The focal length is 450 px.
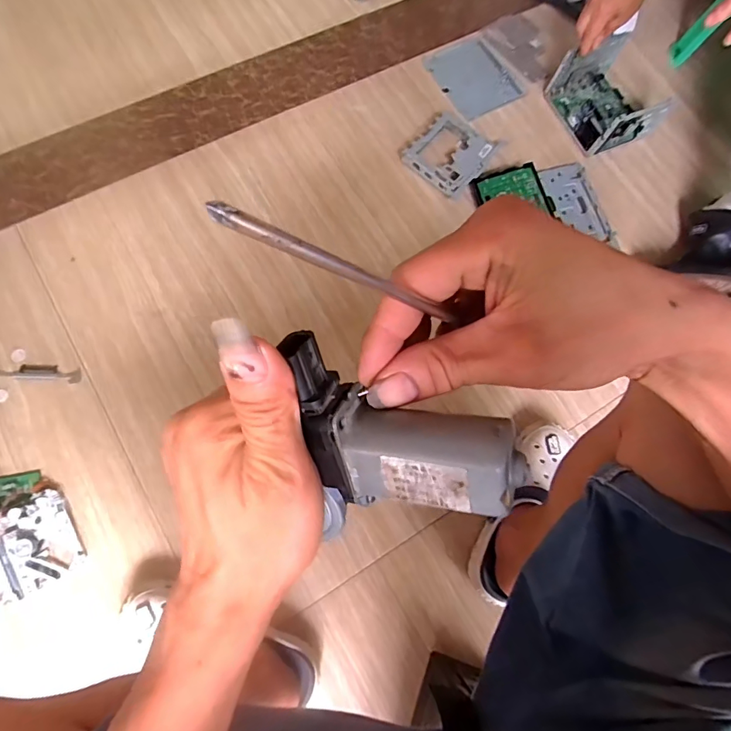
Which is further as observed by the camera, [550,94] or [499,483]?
[550,94]

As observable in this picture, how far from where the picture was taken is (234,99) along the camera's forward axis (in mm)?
860

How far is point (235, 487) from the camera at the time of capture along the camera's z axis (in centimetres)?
16.9

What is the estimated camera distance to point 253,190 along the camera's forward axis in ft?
2.680

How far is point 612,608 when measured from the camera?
0.329 metres

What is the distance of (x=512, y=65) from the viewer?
2.959 feet

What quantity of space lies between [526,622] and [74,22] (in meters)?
1.236

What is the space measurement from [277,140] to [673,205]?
738 millimetres

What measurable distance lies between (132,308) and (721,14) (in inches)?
33.56

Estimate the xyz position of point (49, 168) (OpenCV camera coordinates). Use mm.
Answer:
(-560, -349, 798)

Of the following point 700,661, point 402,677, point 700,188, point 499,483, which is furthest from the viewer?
point 700,188

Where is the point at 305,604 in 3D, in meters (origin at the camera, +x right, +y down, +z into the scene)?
(-0.085, 0.338, 0.637)

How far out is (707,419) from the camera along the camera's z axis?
21.5cm

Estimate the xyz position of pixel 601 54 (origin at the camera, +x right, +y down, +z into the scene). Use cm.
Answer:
(43.7, -57.7, 83.5)

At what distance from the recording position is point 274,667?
558 millimetres

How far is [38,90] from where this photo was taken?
2.751 ft

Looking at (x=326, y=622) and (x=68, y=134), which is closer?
(x=326, y=622)

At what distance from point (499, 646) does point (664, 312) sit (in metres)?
0.361

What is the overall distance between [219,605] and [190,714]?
0.131 feet

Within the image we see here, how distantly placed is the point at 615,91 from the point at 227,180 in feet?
2.485

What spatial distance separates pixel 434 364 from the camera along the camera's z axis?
18.3 cm

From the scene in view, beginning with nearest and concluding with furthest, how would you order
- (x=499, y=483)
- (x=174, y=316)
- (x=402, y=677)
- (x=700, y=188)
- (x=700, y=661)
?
1. (x=499, y=483)
2. (x=700, y=661)
3. (x=402, y=677)
4. (x=174, y=316)
5. (x=700, y=188)

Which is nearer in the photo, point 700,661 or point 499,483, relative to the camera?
point 499,483
